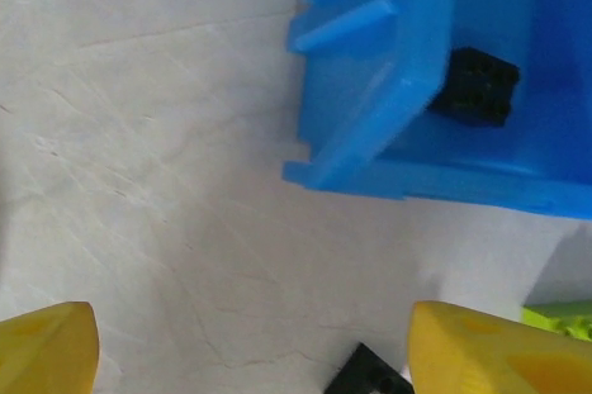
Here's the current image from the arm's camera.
Ranking the objects by how close they appear to the image's bottom edge, closest first, does the black brick at pixel column 479, row 84 rank above the lime green brick at pixel column 591, row 317?
No
To push the black brick at pixel column 479, row 84 off the farther of the photo's left and right edges, which side of it do I poke, left or right?
Right
To place a cup beside the black brick at pixel column 479, row 84 on the side away from the lime green brick at pixel column 591, row 317, should it go right or left of the black brick at pixel column 479, row 84 in the image?
Left
